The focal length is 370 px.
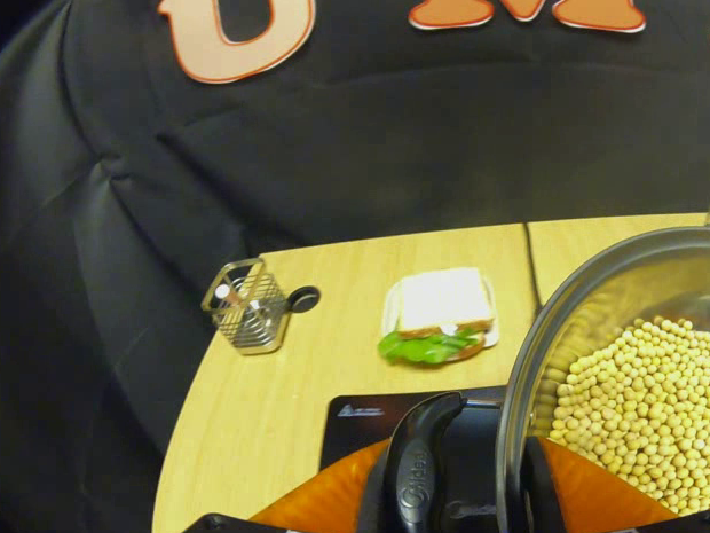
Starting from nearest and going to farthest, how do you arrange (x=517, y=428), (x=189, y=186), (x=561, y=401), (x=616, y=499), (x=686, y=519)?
(x=686, y=519), (x=616, y=499), (x=517, y=428), (x=561, y=401), (x=189, y=186)

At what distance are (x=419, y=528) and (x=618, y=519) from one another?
0.063m

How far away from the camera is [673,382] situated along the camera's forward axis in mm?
136

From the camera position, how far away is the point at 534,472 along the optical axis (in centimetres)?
9.1

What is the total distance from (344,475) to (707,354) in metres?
0.223

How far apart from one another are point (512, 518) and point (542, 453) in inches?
1.26

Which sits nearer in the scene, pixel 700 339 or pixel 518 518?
pixel 518 518

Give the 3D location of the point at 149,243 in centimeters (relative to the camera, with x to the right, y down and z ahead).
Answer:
(-42.1, -5.6, 64.6)

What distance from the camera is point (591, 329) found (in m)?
0.164

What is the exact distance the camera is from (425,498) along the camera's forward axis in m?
0.097

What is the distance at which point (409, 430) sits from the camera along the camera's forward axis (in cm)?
12.4

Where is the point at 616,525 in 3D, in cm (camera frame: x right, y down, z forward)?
(6.0, 7.7, 5.1)

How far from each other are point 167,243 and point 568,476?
2.459 ft

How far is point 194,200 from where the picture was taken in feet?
2.181

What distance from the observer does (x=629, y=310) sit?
164mm

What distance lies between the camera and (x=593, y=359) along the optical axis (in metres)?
0.170

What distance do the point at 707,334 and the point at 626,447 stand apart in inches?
4.23

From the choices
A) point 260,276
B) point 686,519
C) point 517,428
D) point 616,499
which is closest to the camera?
point 686,519

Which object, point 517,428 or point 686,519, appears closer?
point 686,519

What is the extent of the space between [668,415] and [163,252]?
791 mm

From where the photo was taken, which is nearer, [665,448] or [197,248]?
[665,448]

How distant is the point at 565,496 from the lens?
0.073 metres

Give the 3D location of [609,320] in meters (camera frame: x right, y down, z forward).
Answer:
(0.142, 0.034, 0.166)
